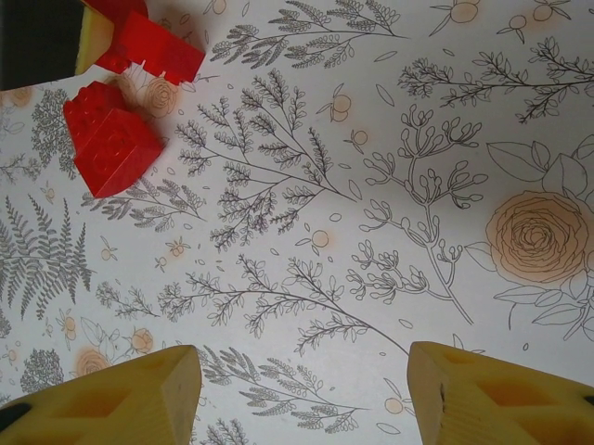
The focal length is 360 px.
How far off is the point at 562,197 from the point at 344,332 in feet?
0.376

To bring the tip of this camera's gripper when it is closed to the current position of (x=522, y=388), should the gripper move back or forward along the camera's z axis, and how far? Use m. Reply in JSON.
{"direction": "back", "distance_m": 0.023}

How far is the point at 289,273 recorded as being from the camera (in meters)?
0.197

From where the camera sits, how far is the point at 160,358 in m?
0.083

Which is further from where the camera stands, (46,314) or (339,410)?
(46,314)

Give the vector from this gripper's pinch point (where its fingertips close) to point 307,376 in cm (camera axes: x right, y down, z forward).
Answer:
(0.3, 4.8, 10.1)

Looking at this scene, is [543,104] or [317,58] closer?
[543,104]

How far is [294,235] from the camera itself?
7.68 inches

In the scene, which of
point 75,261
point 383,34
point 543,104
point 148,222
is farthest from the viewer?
point 75,261

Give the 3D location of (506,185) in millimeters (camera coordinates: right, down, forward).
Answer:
(89, -16, 155)

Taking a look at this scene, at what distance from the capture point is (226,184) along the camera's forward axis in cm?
21.1

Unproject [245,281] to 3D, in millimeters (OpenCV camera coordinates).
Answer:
(-31, 34, 208)

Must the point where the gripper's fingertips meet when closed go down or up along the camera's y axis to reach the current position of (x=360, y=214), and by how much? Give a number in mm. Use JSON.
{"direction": "up", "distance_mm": 39}

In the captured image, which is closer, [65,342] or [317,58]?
[317,58]

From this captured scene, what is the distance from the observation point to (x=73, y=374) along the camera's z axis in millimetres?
269

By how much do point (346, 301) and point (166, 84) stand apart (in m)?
0.172

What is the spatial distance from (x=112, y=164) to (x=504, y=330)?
22.5 cm

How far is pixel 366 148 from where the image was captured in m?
0.179

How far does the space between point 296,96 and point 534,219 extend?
12.7cm

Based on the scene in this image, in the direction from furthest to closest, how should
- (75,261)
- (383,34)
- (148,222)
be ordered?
(75,261) → (148,222) → (383,34)

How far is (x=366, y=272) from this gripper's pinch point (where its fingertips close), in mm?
93

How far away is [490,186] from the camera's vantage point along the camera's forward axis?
158 millimetres

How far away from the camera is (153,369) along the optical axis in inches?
3.02

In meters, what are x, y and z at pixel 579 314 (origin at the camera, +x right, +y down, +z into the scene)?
(0.114, 0.038, 0.146)

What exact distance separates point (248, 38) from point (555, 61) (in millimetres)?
150

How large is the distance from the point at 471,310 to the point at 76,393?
0.152m

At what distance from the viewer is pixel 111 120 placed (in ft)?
0.705
